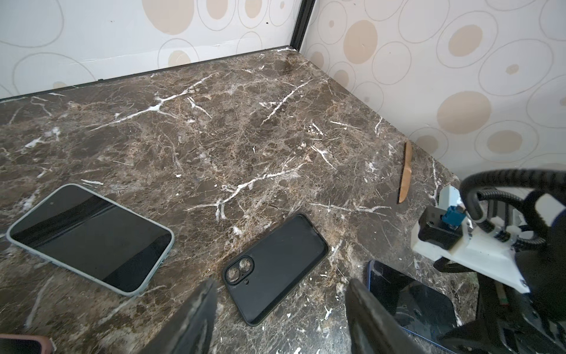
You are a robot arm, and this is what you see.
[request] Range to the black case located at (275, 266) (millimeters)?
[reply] Roughly 270 millimeters
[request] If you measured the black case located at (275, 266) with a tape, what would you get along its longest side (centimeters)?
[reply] Roughly 14.9 centimeters
